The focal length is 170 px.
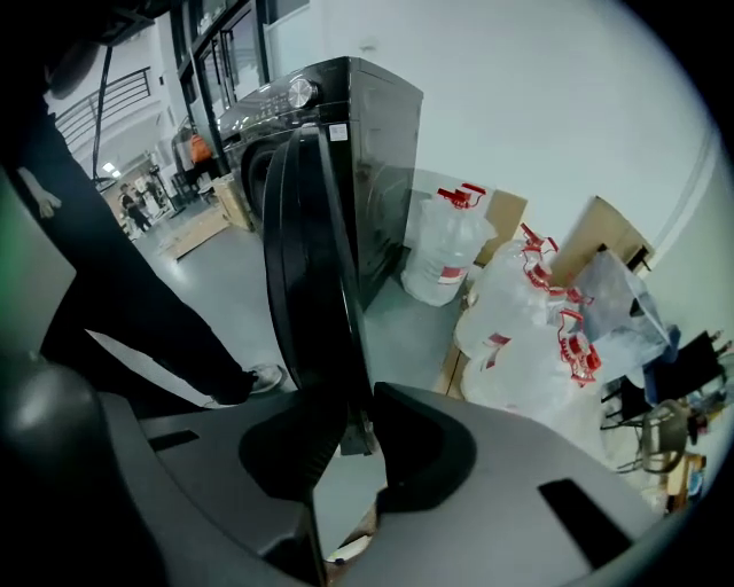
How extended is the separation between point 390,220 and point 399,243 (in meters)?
0.25

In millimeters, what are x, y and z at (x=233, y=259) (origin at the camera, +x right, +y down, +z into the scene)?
(-968, -275, 1086)

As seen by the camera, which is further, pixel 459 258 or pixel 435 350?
pixel 435 350

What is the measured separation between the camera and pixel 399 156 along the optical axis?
45.0 cm

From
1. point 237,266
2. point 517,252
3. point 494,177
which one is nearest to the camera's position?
point 517,252

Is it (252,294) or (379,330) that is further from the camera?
(252,294)

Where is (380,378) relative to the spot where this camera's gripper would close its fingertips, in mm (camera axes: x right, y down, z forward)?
(68, 265, 524)

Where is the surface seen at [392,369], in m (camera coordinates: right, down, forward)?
(0.112, 0.289, 0.649)

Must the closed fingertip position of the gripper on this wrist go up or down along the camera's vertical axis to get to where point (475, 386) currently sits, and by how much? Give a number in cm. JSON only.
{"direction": "down", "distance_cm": 30.3}

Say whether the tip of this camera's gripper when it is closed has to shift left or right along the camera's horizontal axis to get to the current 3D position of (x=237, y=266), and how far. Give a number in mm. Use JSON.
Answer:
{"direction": "left", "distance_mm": 871}

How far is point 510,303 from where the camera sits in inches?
18.82

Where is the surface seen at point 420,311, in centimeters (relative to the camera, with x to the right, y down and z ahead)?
(26.4, 6.9, 79.3)

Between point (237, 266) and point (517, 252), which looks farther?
point (237, 266)

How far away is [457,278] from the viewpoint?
672 mm

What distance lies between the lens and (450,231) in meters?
0.54

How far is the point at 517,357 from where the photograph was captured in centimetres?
43.3

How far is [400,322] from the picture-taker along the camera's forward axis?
76.3 cm

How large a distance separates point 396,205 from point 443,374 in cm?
72.0

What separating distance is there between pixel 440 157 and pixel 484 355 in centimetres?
100.5

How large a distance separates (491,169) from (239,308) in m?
1.53

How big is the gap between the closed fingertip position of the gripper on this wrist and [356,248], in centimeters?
41.5

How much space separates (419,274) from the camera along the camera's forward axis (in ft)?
2.47

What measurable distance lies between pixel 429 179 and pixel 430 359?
828 mm

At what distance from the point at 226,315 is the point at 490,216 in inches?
61.91

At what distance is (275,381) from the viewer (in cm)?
59.3

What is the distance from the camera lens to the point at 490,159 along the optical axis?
2.019 feet

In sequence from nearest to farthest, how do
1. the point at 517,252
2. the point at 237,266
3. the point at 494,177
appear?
the point at 517,252 → the point at 494,177 → the point at 237,266
